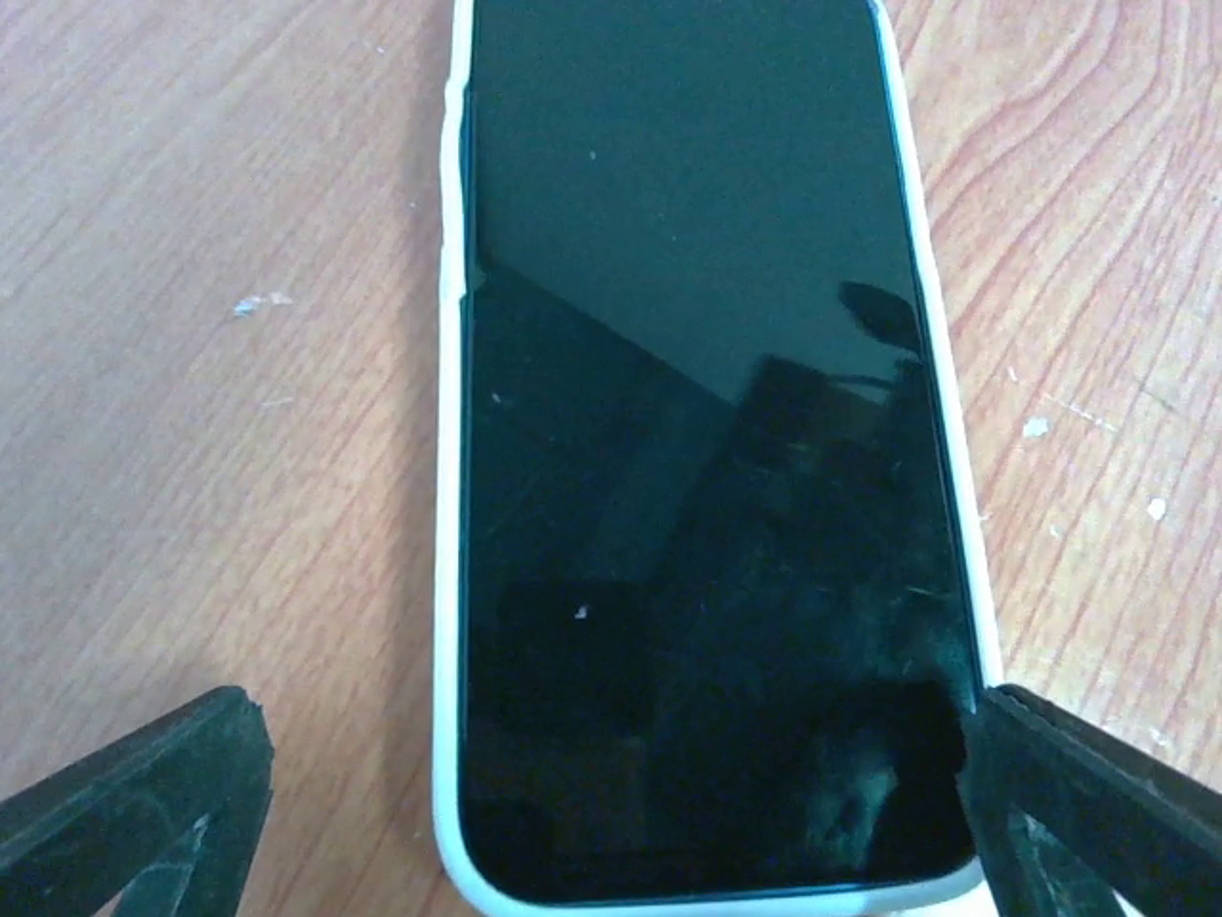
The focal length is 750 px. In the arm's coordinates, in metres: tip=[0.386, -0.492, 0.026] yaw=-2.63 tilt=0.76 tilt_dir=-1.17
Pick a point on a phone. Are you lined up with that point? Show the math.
Phone: pixel (715, 639)
Spot straight below the gripper: (615, 734)
Error right in the picture ~ 0.014 m
Error up in the picture ~ 0.012 m
Picture right, in the arm's axes = (cos(yaw), sin(yaw)) = (cos(-2.63), sin(-2.63)) = (-0.872, -0.490)
Picture up, in the arm's axes = (-sin(yaw), cos(yaw)) = (0.490, -0.872)
Move = error right * picture right + error up * picture up = 0.014 * (-0.872, -0.490) + 0.012 * (0.490, -0.872) = (-0.006, -0.017) m
Goal = tip + move = (0.386, -0.492) + (-0.006, -0.017) = (0.380, -0.509) m
Distance to move = sqrt((-0.006)**2 + (-0.017)**2) = 0.018 m
Lined up (within 0.02 m)? 0.018 < 0.02, so yes
